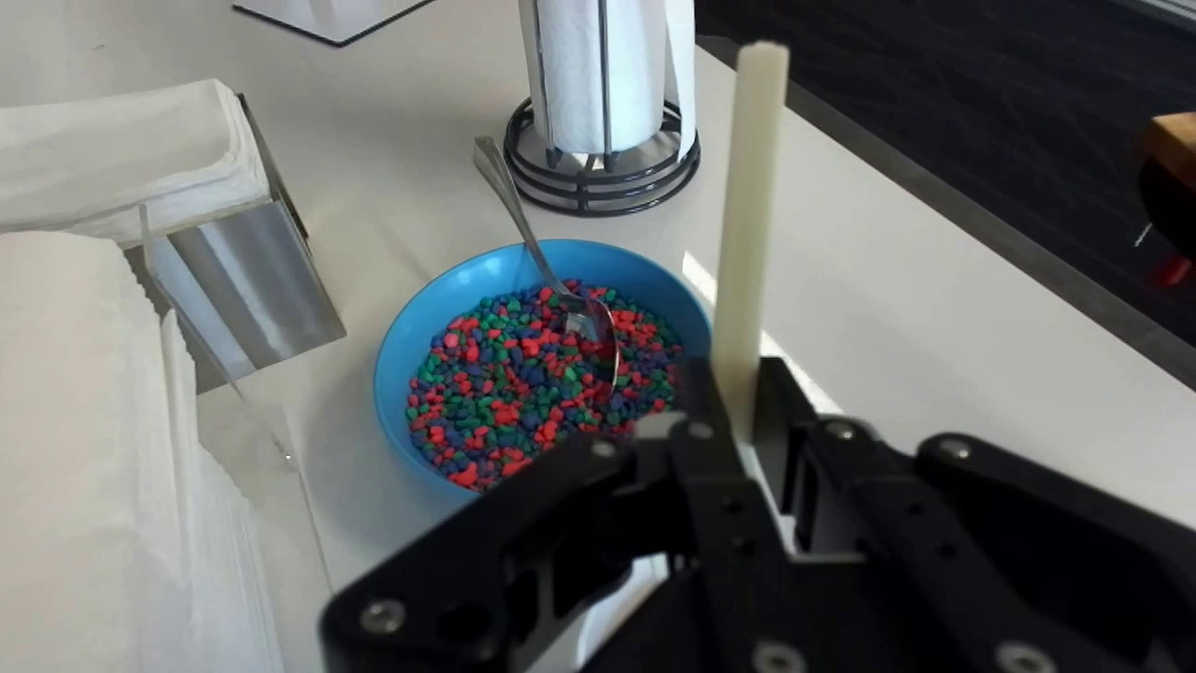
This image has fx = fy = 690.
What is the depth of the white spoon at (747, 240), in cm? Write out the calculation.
Real size ~ 1.1 cm
Edges: (721, 238), (769, 243)
Size in the image = sqrt((769 - 721)**2 + (243 - 238)**2) = 48 px
Distance = focal length * real size / size in the image = 690 * 1.1 / 48 = 15.8 cm
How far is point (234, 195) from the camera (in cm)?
37.5
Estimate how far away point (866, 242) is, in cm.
49.8
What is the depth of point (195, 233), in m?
0.37
